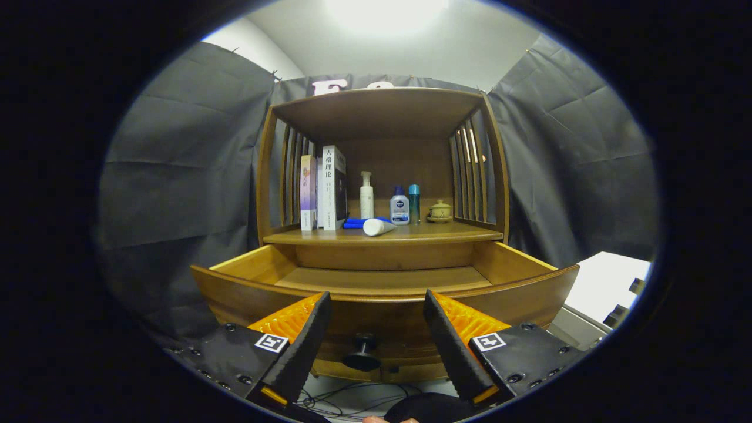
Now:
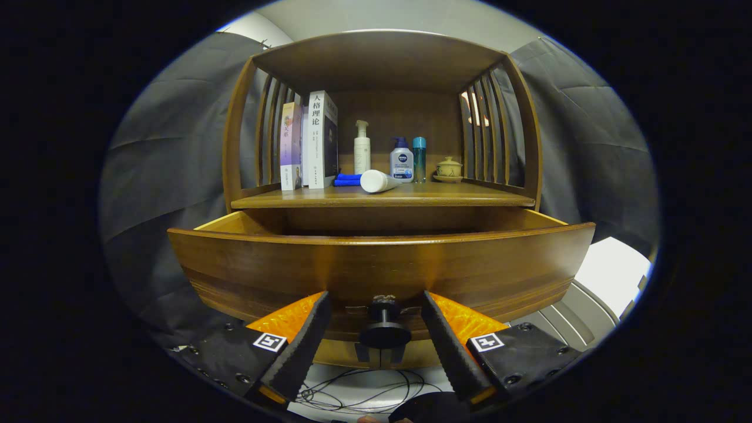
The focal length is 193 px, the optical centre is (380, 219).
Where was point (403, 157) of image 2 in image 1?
[400, 203]
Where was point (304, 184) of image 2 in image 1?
[319, 226]
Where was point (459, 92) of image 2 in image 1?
[448, 136]
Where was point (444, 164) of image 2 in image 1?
[435, 207]
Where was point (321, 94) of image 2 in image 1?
[331, 149]
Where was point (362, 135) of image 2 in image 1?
[366, 184]
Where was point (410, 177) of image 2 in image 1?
[407, 220]
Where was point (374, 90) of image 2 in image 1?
[376, 140]
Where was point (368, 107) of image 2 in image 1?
[371, 155]
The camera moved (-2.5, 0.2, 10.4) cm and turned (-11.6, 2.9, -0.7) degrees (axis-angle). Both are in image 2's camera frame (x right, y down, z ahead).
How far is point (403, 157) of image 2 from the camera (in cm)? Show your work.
Same point in image 1: (400, 203)
Lens distortion: too large to triangulate
Depth by eye ≈ 45.8 cm
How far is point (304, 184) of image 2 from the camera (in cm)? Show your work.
Same point in image 1: (319, 226)
Lens distortion: small
Without the rotation = (319, 226) rotated by (11.6, -2.9, 0.7) degrees = (307, 186)
Shift in x = 307 − 304 = 3 px, too small to triangulate
Depth by eye ≈ 43.0 cm
